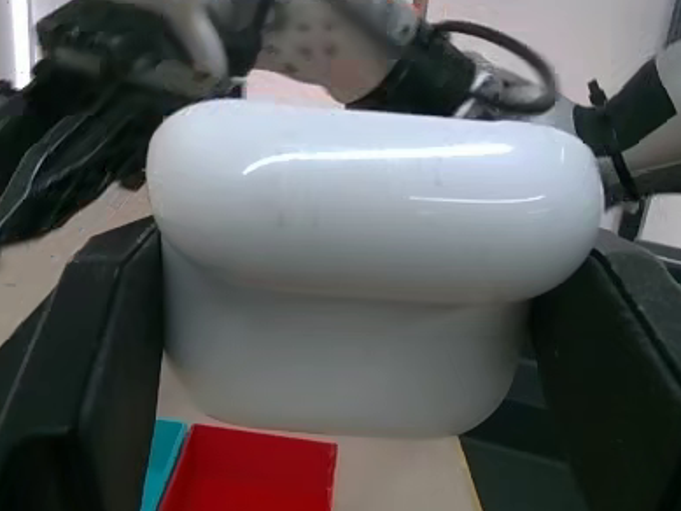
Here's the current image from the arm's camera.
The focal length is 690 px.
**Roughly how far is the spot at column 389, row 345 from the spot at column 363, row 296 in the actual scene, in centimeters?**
1.1 cm

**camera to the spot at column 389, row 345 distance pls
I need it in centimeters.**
9.1 cm

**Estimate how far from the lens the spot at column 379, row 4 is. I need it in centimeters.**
30.3 cm

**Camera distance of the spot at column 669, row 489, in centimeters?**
6.9 cm

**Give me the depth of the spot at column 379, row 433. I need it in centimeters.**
9.9 cm

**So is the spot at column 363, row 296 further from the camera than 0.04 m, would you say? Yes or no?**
Yes

